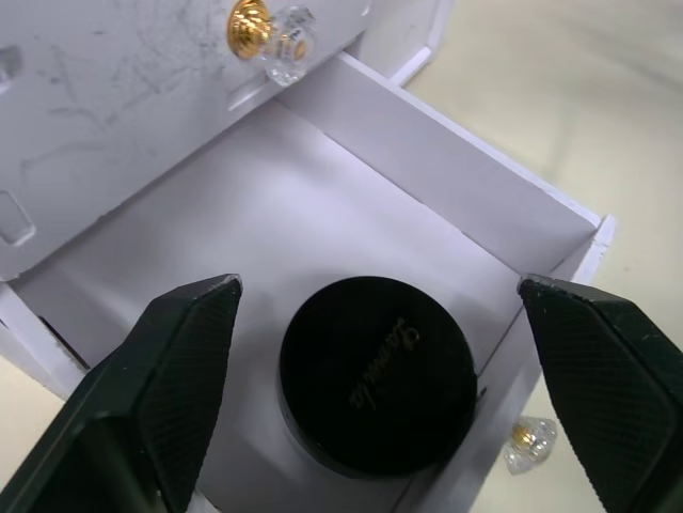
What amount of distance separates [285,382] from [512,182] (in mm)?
104

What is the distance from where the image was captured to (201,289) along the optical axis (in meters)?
0.078

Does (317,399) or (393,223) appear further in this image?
(393,223)

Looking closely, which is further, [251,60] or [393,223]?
[393,223]

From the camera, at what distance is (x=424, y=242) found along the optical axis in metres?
0.164

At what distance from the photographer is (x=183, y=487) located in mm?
62

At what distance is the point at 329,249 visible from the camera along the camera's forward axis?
154mm

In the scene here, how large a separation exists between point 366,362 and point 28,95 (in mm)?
78

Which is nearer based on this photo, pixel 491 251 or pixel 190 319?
pixel 190 319

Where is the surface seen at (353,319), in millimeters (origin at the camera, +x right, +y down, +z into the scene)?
(3, 15, 94)

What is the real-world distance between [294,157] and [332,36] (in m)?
0.051

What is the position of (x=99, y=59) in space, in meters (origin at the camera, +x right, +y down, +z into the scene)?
(-0.044, -0.035, 0.076)

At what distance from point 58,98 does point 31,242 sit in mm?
29

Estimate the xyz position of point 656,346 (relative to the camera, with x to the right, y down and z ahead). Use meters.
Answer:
(0.046, 0.014, 0.060)

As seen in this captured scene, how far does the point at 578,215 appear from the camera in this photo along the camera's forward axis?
0.135m

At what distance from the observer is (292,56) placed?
11.4 centimetres

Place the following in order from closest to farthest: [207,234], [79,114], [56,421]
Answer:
1. [56,421]
2. [79,114]
3. [207,234]

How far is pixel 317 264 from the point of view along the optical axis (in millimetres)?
149

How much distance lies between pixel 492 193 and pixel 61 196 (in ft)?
0.427

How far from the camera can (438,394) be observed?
86 millimetres

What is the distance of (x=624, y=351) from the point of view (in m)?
0.060

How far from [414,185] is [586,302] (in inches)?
4.23

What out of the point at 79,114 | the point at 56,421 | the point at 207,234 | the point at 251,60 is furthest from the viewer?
the point at 207,234
